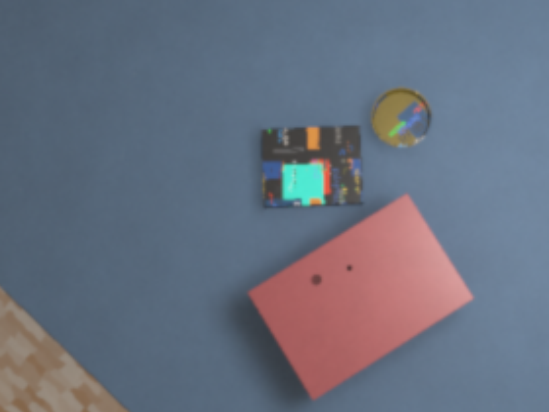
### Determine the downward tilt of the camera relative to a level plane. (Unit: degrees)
~82 degrees

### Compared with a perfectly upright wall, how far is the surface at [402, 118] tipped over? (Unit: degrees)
~90 degrees

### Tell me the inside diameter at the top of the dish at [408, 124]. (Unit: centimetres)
~6.5 centimeters

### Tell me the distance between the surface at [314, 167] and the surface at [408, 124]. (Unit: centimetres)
~12.0 centimeters

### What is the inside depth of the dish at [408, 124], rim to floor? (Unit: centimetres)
~0.9 centimeters

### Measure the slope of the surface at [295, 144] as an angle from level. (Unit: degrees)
~0 degrees

